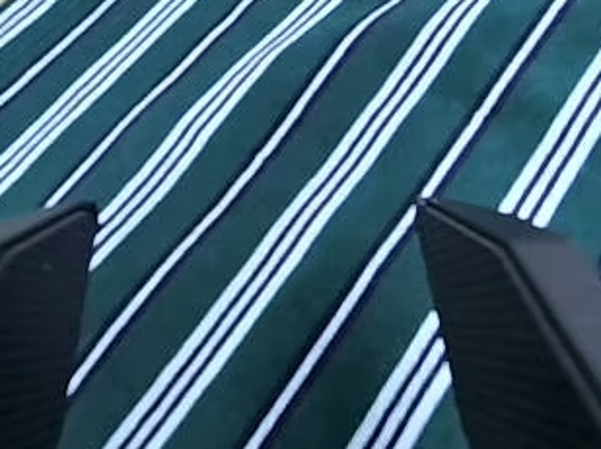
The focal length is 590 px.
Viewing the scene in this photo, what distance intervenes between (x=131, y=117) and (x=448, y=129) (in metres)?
0.079

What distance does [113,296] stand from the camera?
0.126 meters

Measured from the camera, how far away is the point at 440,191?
0.446 feet

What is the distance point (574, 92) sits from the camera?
0.477ft

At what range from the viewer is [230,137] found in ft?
0.474

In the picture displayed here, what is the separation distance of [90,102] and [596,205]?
0.402ft

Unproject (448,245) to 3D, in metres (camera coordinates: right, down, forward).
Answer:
(0.021, 0.003, 0.091)

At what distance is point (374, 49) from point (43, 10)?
10.1 centimetres

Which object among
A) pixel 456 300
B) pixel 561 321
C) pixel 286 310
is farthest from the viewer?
pixel 286 310

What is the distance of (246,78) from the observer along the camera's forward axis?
6.03 inches

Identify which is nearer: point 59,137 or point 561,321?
point 561,321

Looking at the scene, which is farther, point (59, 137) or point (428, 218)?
point (59, 137)

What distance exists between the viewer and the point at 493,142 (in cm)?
14.2

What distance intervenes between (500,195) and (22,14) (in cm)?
14.4

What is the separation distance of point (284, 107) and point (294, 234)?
1.39 inches

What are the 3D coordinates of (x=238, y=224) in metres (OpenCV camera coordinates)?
(-0.014, 0.000, 0.133)

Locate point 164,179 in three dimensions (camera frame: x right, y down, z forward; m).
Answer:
(-0.033, -0.011, 0.140)

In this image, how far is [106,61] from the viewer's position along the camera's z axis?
16.0 cm

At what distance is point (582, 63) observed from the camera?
149mm

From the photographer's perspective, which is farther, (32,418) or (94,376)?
(94,376)

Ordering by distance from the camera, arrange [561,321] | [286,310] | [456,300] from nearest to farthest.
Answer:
[561,321] < [456,300] < [286,310]

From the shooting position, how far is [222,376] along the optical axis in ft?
0.385

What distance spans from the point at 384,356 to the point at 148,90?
0.298 ft
